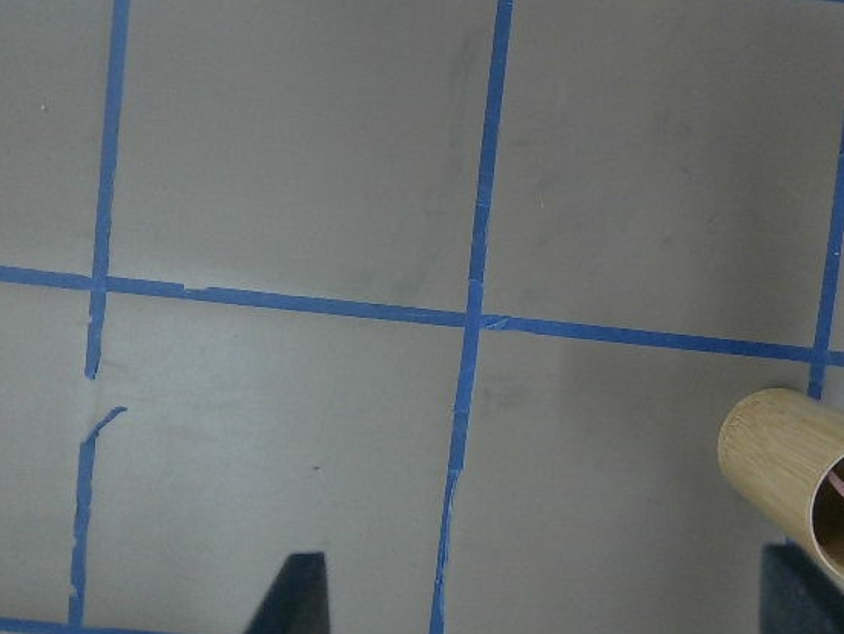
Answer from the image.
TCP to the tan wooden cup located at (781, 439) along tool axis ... 0.25 m.
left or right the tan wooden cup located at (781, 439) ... Right.
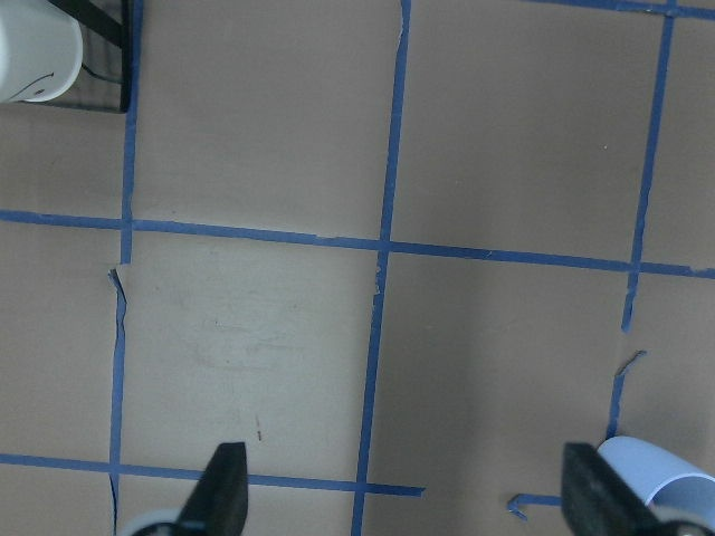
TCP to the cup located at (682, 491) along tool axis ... 0.28 m.
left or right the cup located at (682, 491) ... Right.
